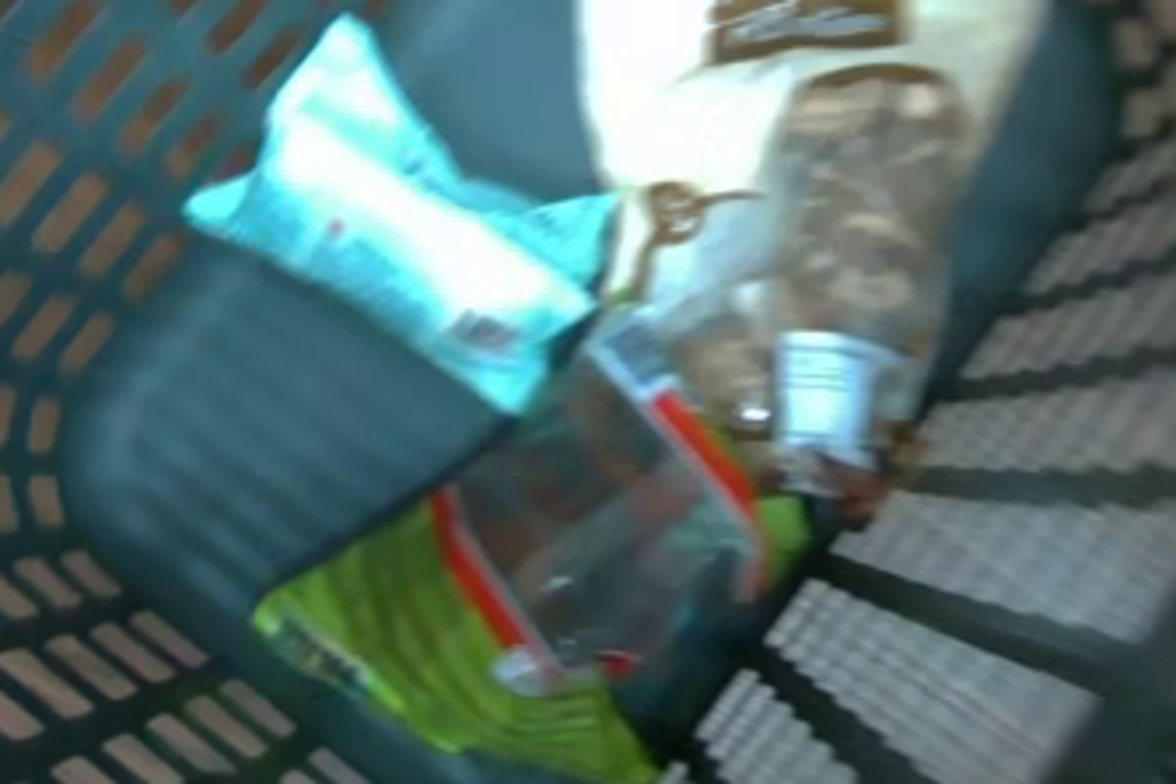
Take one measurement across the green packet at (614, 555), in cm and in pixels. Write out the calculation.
Physical size ≈ 12.9 cm
Edges: (410, 729), (731, 457)
Size in the image = sqrt((731 - 410)^2 + (729 - 457)^2) = 421 px
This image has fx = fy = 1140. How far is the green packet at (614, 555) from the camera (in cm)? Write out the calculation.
Distance = focal length * physical size / size in the image = 1140 * 12.9 / 421 = 34.9 cm
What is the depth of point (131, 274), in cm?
35.7
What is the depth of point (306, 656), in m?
0.363
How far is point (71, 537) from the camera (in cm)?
36.4
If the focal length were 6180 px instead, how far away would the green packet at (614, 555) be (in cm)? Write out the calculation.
Distance = focal length * physical size / size in the image = 6180 * 12.9 / 421 = 189.4 cm
